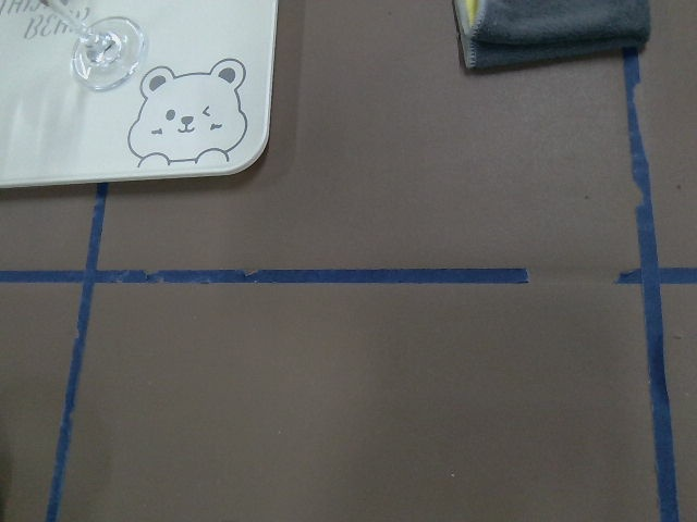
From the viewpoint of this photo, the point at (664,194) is 0.32 meters away.
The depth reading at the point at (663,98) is 0.33 meters.
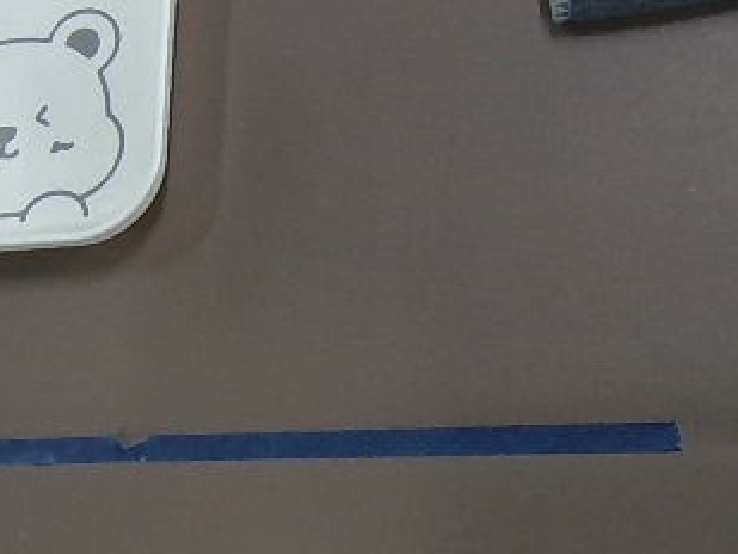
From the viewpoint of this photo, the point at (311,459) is 0.38 meters away.
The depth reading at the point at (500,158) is 0.40 meters.
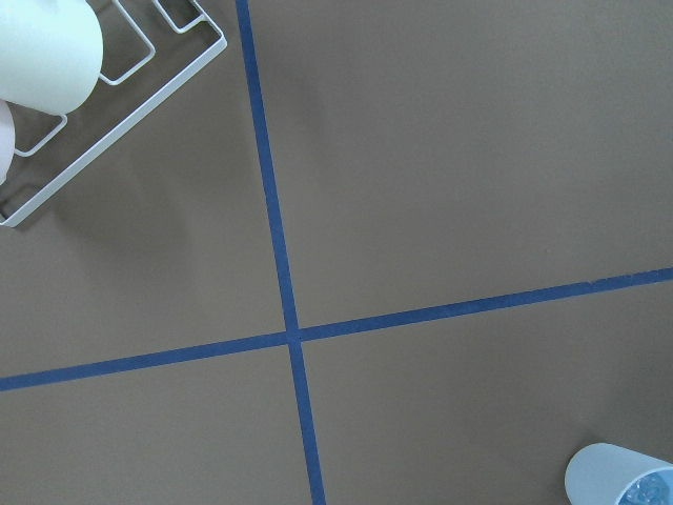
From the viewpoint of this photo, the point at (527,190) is 0.39 meters away.
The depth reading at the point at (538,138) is 0.39 meters.
